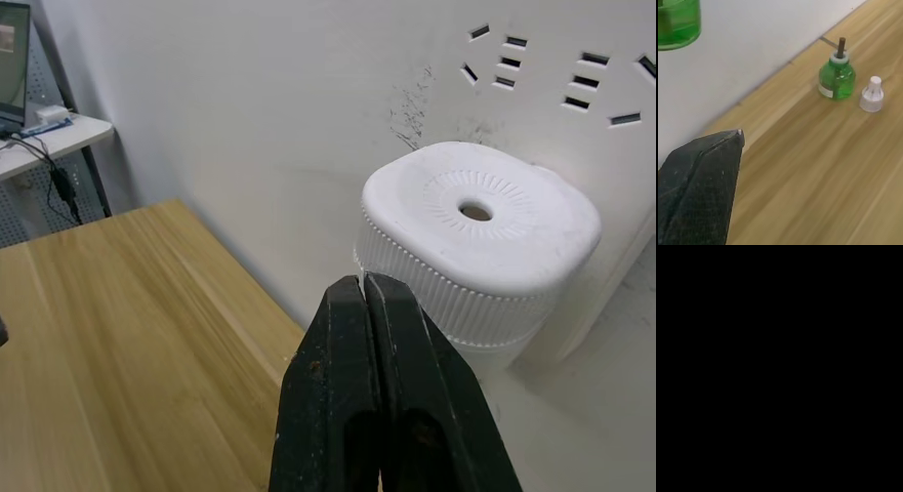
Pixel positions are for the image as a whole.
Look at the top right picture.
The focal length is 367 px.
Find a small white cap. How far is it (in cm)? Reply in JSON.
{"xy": [873, 94], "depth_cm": 42.6}
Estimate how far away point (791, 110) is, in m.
0.427
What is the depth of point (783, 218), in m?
0.329
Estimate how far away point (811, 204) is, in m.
0.340
